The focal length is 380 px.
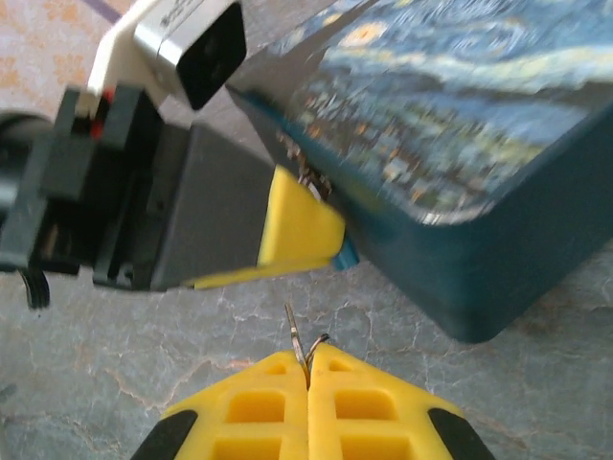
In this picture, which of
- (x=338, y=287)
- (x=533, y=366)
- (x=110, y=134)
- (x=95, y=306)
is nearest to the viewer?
(x=110, y=134)

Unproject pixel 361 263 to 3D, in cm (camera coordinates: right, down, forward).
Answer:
(3.0, 2.1, 21.7)

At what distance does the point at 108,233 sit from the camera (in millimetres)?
127

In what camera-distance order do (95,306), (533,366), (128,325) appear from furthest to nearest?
1. (95,306)
2. (128,325)
3. (533,366)

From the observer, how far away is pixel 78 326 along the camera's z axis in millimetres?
364

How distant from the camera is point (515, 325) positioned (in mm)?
158

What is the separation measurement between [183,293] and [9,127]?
18.4 centimetres

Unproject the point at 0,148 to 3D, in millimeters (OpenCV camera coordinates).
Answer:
(-107, -27, 129)

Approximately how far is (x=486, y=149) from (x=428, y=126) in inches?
0.83

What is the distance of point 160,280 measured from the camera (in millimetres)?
122

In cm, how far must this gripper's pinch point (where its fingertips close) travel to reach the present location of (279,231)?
5.2

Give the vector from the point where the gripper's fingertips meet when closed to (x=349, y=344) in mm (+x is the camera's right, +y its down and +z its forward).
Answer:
(20, 26, 103)

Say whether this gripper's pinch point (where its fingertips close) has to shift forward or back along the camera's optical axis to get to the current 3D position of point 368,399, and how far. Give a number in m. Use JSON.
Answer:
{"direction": "back", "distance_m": 0.021}

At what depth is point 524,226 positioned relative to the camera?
103 millimetres

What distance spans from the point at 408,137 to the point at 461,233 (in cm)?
3.7

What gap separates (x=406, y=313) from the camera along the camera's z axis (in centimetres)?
18.7

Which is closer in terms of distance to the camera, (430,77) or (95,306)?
(430,77)

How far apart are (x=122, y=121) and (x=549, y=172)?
0.412ft

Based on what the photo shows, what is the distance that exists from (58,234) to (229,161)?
57 millimetres

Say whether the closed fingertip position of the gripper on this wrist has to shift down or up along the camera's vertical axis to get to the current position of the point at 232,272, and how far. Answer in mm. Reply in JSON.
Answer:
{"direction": "up", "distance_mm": 20}

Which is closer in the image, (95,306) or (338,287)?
(338,287)

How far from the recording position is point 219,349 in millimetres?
245

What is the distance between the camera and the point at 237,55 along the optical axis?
177 millimetres

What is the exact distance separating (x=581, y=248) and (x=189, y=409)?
0.150 metres

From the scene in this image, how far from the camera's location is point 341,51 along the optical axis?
171mm

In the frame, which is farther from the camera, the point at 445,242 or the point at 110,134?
the point at 110,134

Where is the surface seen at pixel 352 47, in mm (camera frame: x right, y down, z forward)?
(19, -81, 169)
